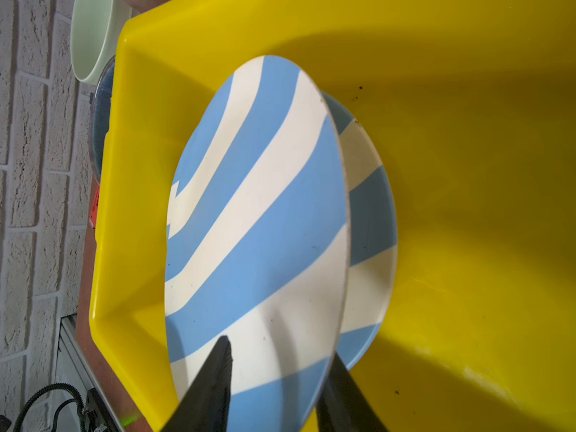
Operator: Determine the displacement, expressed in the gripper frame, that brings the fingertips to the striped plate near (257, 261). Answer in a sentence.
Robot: I'd say 0.005 m to the left, 0.017 m up and 0.029 m forward.
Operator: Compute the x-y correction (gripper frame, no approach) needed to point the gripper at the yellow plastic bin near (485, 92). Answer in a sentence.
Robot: Slide 0.118 m to the right and 0.082 m up.
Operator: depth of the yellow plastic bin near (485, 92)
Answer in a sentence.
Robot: It's 0.130 m away.
